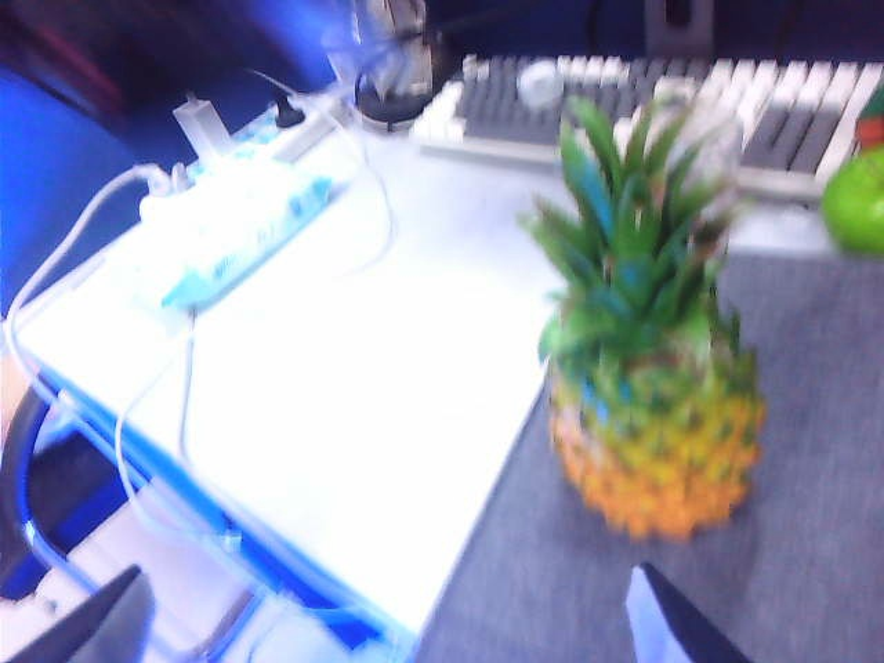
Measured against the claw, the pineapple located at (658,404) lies right.
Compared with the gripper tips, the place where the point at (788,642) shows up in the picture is lower.
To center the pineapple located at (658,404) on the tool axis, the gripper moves 9.3 centimetres right and 8.3 centimetres down.
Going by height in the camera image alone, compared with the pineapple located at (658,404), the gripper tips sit lower.
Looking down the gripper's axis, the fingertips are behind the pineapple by 14.9 centimetres.
